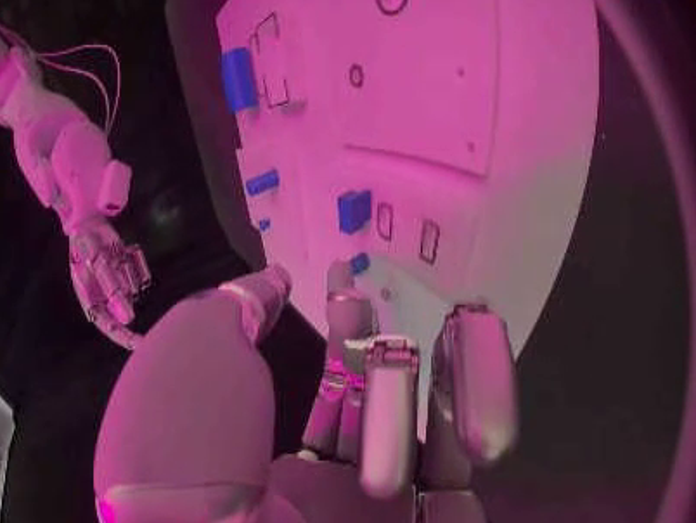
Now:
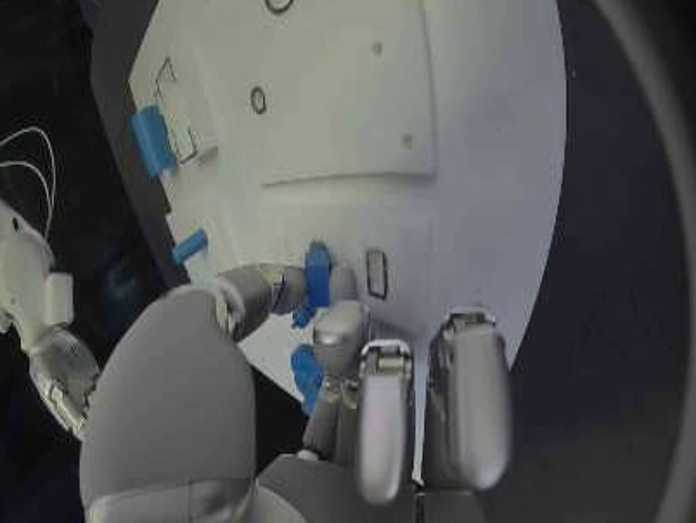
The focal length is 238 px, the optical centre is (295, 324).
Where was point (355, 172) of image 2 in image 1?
[427, 158]
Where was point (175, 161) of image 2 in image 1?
[260, 104]
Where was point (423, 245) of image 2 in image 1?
[469, 228]
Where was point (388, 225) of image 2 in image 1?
[445, 206]
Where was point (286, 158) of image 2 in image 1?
[371, 130]
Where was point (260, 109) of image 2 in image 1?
[356, 84]
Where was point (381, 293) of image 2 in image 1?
[430, 259]
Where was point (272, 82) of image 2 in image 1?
[371, 65]
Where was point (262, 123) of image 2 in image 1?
[355, 95]
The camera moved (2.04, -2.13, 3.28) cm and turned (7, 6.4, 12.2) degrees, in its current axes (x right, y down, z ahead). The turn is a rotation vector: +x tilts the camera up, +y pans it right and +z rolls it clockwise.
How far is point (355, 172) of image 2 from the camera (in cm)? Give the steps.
In image 1: (427, 158)
Lens distortion: too large to triangulate
Depth by eye ≈ 10.7 cm
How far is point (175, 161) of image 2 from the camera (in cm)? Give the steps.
In image 1: (260, 104)
Lens distortion: too large to triangulate
Depth by eye ≈ 22.8 cm
